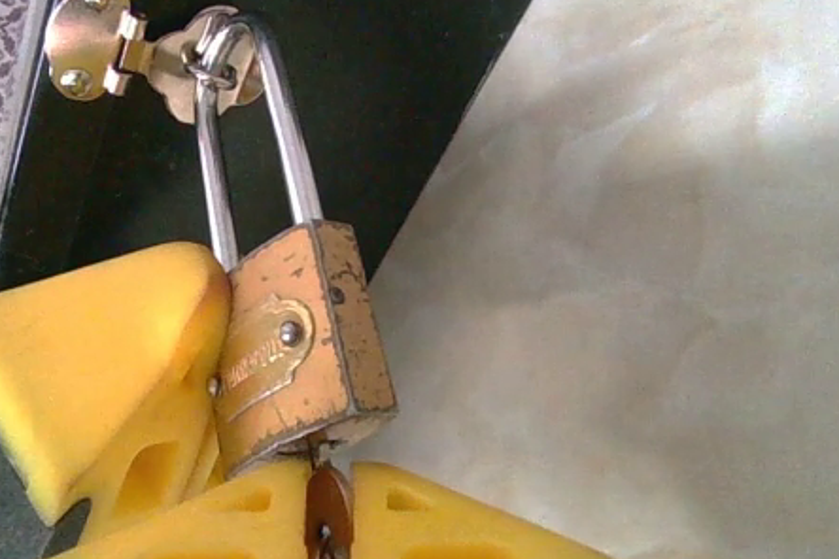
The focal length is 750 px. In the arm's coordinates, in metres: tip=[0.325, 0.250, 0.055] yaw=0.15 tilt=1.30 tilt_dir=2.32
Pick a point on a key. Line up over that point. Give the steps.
Key: at (325, 556)
Where the gripper would land: (589, 514)
Gap right in the picture: about 0.008 m, after correcting for the viewing angle (in raw pixels, the point is left of the landing spot)
Gap up in the picture: about -0.007 m
Picture right, in the arm's axes = (cos(yaw), sin(yaw)) = (cos(0.15), sin(0.15)) = (0.989, 0.149)
Picture up, in the arm's axes = (-sin(yaw), cos(yaw)) = (-0.149, 0.989)
Move = gap right * picture right + gap up * picture up = 0.008 * (0.989, 0.149) + (-0.007) * (-0.149, 0.989) = (0.009, -0.006) m
New position = tip + move = (0.325, 0.250) + (0.009, -0.006) = (0.334, 0.244) m
Length of the move = sqrt(0.009^2 + (-0.006)^2) = 0.011 m
Lined up already (within 0.02 m)? 0.011 < 0.02, so yes
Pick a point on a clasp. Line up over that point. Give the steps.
Clasp: at (121, 55)
Where the gripper would land: (589, 514)
Gap right in the picture: about -0.013 m
Gap up in the picture: about 0.070 m
Picture right, in the arm's axes = (cos(yaw), sin(yaw)) = (cos(0.15), sin(0.15)) = (0.989, 0.149)
Picture up, in the arm's axes = (-sin(yaw), cos(yaw)) = (-0.149, 0.989)
Move = gap right * picture right + gap up * picture up = -0.013 * (0.989, 0.149) + 0.070 * (-0.149, 0.989) = (-0.023, 0.067) m
New position = tip + move = (0.325, 0.250) + (-0.023, 0.067) = (0.302, 0.317) m
Length of the move = sqrt((-0.023)^2 + 0.067^2) = 0.071 m
Lined up already (within 0.02 m)? 0.071 >= 0.02, so no
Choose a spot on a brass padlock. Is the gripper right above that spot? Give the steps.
Brass padlock: at (301, 348)
Where the gripper would land: (589, 514)
Gap right in the picture: about 0.011 m, after correcting for the viewing angle (in raw pixels, the point is left of the landing spot)
Gap up in the picture: about 0.015 m
Picture right, in the arm's axes = (cos(yaw), sin(yaw)) = (cos(0.15), sin(0.15)) = (0.989, 0.149)
Picture up, in the arm's axes = (-sin(yaw), cos(yaw)) = (-0.149, 0.989)
Move = gap right * picture right + gap up * picture up = 0.011 * (0.989, 0.149) + 0.015 * (-0.149, 0.989) = (0.009, 0.016) m
New position = tip + move = (0.325, 0.250) + (0.009, 0.016) = (0.334, 0.266) m
Length of the move = sqrt(0.009^2 + 0.016^2) = 0.018 m
Lined up (within 0.02 m)? 0.018 < 0.02, so yes
